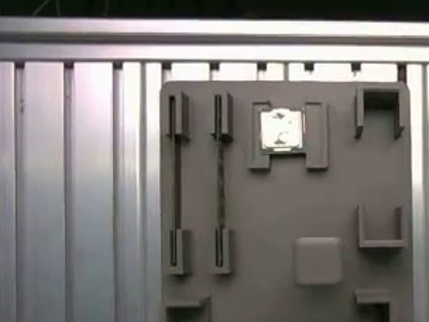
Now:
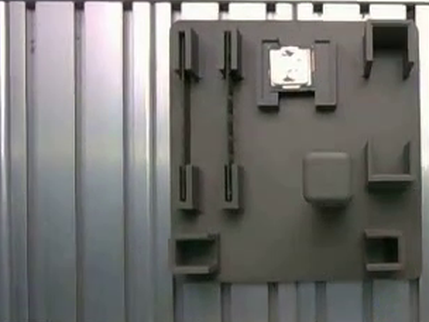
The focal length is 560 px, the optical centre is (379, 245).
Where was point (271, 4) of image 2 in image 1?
[262, 64]
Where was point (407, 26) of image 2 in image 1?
[397, 91]
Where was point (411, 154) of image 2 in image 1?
[402, 218]
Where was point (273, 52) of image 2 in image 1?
[264, 115]
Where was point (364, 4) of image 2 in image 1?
[356, 63]
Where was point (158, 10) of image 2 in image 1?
[149, 70]
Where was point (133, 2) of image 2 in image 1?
[123, 62]
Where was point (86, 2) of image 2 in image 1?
[76, 62]
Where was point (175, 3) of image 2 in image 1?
[166, 63]
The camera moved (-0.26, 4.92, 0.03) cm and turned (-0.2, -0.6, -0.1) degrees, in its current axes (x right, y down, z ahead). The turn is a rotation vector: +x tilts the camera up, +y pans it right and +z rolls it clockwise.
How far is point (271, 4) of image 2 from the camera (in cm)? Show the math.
In image 1: (262, 64)
Lens distortion: small
With the camera's turn undone = (262, 64) rotated by (0.2, 0.6, 0.1) degrees = (268, 62)
Disparity in y = 62 - 4 = 58 px
Pixels from centre = 62 - 245 = -183 px
Depth = (focal length · move down - pixels from centre · move ahead) / disparity = (560 · 4.92 - (-183) · 0.03) / 58 = (2755.2 - (-5.49)) / 58 = 2760.69 / 58 = 47.6 cm
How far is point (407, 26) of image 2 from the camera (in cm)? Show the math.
In image 1: (397, 91)
Lens distortion: small
With the camera's turn undone = (397, 91) rotated by (0.2, 0.6, 0.1) degrees = (403, 89)
Disparity in y = 89 - 26 = 63 px
Pixels from centre = 89 - 245 = -156 px
Depth = (focal length · move down - pixels from centre · move ahead) / disparity = (560 · 4.92 - (-156) · 0.03) / 63 = (2755.2 - (-4.68)) / 63 = 2759.88 / 63 = 43.8 cm
